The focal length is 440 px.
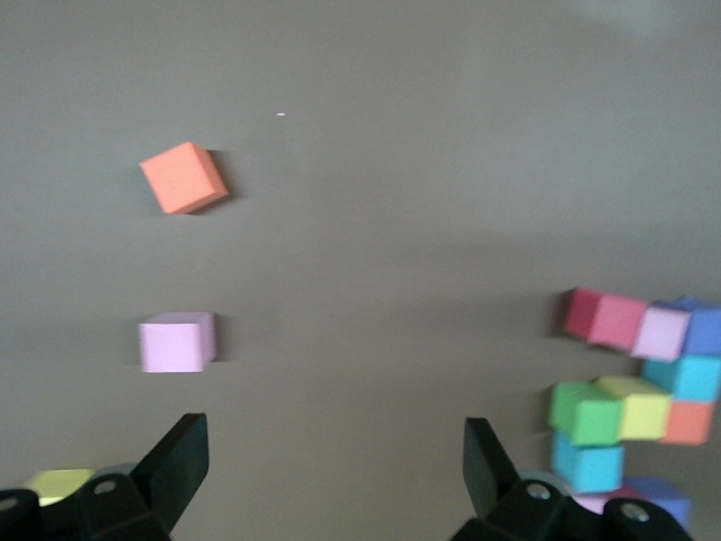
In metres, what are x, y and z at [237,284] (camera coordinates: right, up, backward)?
(-0.163, -0.012, -0.560)

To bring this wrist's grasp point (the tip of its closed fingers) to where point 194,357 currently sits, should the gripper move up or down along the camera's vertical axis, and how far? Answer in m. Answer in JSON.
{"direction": "down", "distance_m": 0.035}

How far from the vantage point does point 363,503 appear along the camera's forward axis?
2.035 feet

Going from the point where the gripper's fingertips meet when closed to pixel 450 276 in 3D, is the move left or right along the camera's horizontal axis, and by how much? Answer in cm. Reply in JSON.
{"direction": "right", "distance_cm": 12.4}

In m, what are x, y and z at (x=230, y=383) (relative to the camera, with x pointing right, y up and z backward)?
(-0.178, -0.144, -0.579)

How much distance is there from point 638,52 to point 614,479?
560 millimetres

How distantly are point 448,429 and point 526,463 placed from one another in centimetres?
13.2

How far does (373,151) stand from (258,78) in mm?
163

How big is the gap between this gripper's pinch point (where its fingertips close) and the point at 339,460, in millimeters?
485

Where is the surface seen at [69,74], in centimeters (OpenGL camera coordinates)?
(-34.5, 23.4, -50.6)

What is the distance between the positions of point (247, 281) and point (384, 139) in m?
0.25

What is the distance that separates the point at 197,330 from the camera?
1.665ft

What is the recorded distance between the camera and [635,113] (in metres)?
0.56

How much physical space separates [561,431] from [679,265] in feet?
0.94

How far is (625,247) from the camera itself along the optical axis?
0.59m

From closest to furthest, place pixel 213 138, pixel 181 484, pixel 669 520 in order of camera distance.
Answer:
1. pixel 669 520
2. pixel 181 484
3. pixel 213 138

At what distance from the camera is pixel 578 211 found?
580 mm

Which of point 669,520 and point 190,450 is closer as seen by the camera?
point 669,520

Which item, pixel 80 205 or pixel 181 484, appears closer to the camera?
pixel 181 484

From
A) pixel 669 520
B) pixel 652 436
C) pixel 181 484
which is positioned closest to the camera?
pixel 669 520

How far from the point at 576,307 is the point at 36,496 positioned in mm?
606

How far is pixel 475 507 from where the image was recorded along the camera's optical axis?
0.14 m

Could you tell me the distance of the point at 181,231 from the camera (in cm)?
54.5

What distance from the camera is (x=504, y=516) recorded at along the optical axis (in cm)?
9.5

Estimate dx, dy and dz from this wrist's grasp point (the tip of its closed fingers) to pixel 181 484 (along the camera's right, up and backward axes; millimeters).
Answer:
(-45, -1, 34)

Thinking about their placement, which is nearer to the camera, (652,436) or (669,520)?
(669,520)

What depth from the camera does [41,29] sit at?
0.50m
